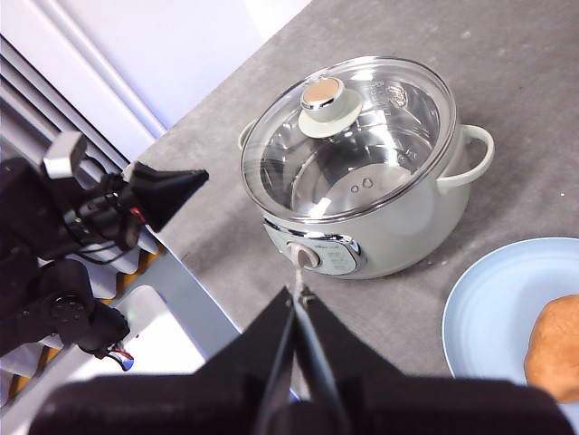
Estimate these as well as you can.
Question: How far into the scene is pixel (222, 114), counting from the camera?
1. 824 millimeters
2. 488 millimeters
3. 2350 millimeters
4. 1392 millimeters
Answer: 1

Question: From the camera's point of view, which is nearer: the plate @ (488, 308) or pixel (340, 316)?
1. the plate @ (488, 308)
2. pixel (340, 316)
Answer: 1

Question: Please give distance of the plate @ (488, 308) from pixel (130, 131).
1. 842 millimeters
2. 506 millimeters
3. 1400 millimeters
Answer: 3

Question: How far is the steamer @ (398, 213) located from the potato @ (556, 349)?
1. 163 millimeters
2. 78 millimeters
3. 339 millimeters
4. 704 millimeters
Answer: 1

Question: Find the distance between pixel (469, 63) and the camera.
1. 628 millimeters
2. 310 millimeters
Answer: 1

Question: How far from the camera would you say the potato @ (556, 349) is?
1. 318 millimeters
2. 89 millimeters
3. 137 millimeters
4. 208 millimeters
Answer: 1

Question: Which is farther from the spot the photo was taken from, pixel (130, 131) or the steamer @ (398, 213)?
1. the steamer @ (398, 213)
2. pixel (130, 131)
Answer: 2

